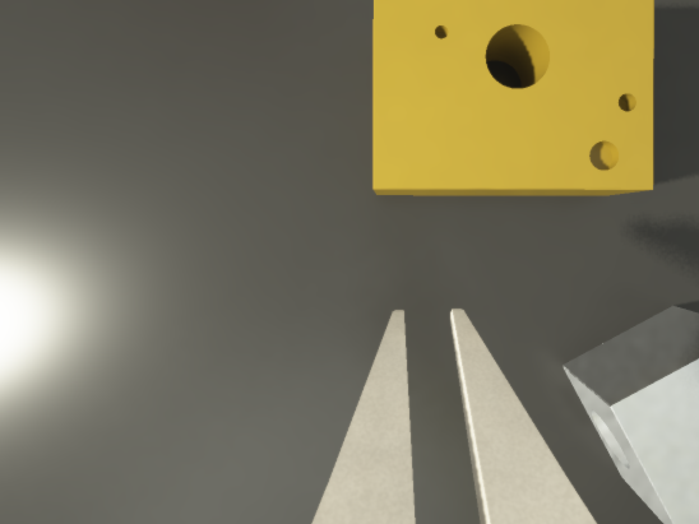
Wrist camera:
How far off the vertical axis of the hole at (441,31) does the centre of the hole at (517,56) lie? 3.2 centimeters
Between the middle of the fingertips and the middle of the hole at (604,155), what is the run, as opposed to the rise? 9.1 centimeters
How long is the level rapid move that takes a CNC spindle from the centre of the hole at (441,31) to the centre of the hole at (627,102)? 7.9 centimeters
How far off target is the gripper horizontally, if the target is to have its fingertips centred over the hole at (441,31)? 10.2 centimeters
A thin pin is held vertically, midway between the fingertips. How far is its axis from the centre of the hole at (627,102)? 11.1 centimeters
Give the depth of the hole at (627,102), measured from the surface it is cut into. 0.8 centimeters
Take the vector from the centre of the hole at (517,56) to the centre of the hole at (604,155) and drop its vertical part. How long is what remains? 5.2 centimeters
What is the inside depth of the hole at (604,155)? 0.6 centimeters
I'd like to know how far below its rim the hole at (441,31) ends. 0.7 centimeters
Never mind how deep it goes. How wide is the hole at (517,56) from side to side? 2.5 centimeters
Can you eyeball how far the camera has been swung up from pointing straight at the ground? 7 degrees
